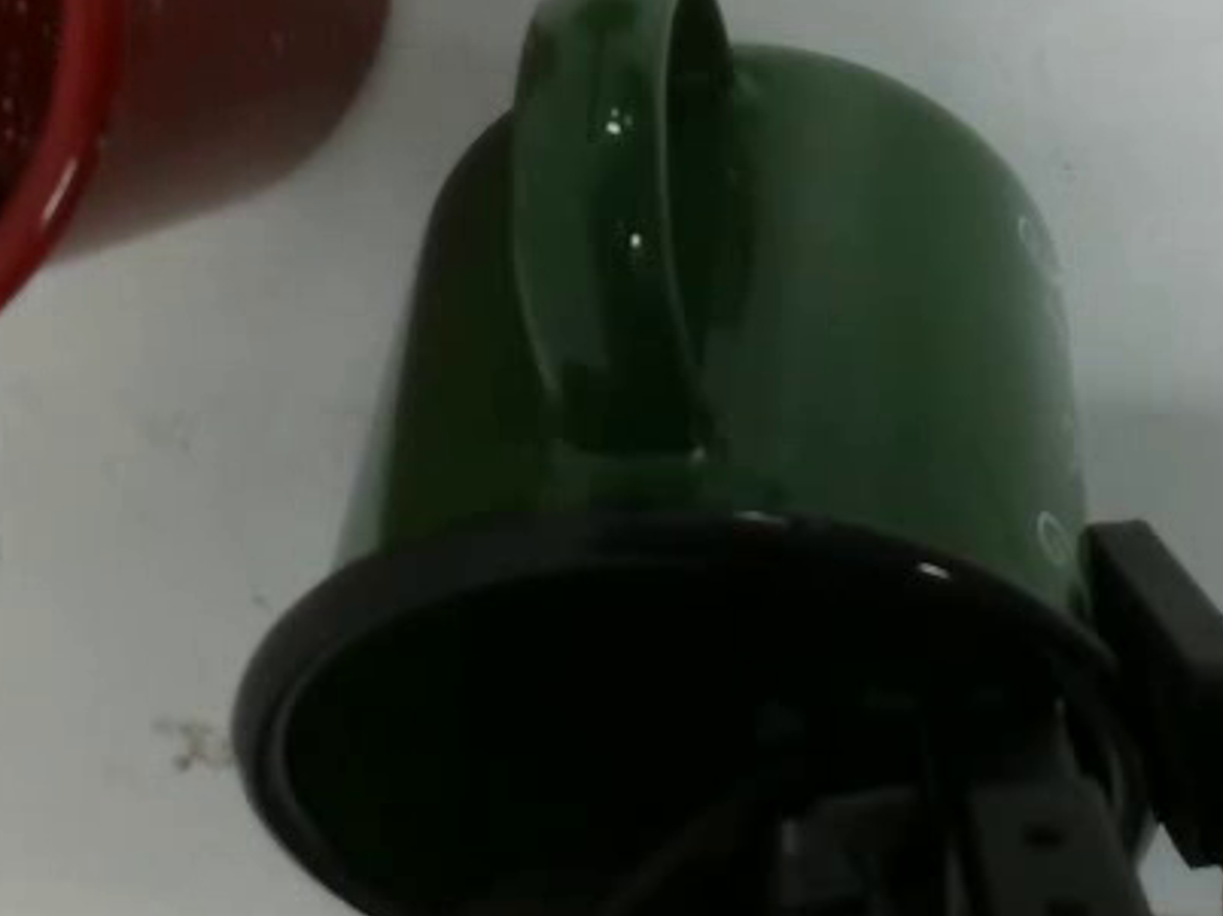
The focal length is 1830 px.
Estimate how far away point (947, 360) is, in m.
0.17
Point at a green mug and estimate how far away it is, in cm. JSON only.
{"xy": [725, 476], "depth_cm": 14.5}
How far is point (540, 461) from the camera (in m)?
0.14
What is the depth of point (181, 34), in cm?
19.2
